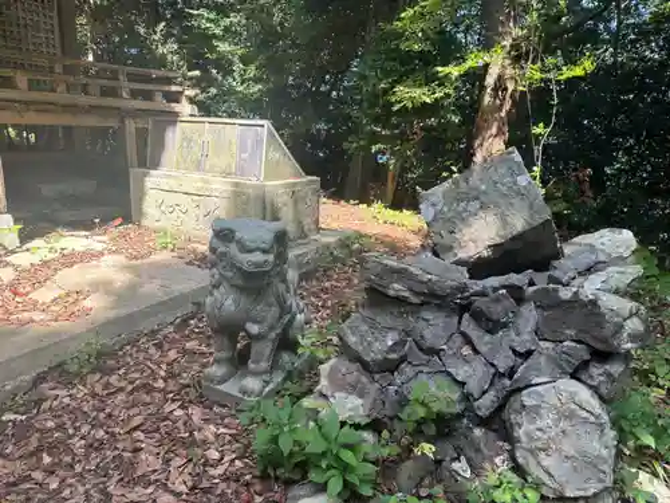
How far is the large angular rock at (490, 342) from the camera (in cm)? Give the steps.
Endpoints: (464, 313), (512, 367)
Physical span: about 38.0 cm
Span in the image = sqrt((512 - 464)^2 + (367 - 313)^2) = 72 px
Focal length: about 510 px
Depth = focal length * physical span / span in the image = 510 * 38.0 / 72 = 269.2 cm
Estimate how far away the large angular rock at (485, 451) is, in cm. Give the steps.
Endpoints: (464, 421), (500, 466)
Physical span: about 29.1 cm
Span in the image = sqrt((500 - 464)^2 + (466 - 421)^2) = 58 px
Depth = focal length * physical span / span in the image = 510 * 29.1 / 58 = 255.9 cm
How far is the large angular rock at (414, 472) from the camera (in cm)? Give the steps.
Endpoints: (429, 457), (398, 490)
Physical span: about 22.4 cm
Span in the image = sqrt((429 - 398)^2 + (490 - 457)^2) = 45 px
Depth = focal length * physical span / span in the image = 510 * 22.4 / 45 = 253.9 cm
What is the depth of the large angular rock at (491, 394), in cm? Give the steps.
Endpoints: (509, 378), (476, 415)
Physical span: about 24.4 cm
Span in the image = sqrt((509 - 476)^2 + (415 - 378)^2) = 50 px
Depth = focal length * physical span / span in the image = 510 * 24.4 / 50 = 248.9 cm
